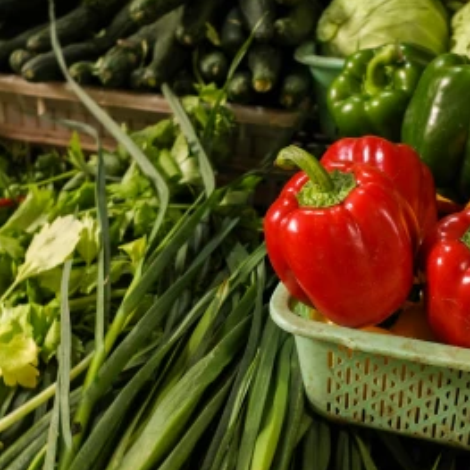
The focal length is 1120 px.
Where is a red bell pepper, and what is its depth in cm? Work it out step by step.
Location: (342, 240)
Opposite edges: (292, 147), (383, 318)
Span in pixels = sqrt((383 - 292)**2 + (318 - 147)**2) = 194 px
True span ~ 11.5 cm
Depth = focal length * true span / span in pixels = 1120 * 11.5 / 194 = 66.4 cm
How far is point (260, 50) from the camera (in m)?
1.020
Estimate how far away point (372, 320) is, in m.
0.675
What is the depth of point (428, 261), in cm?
67.7
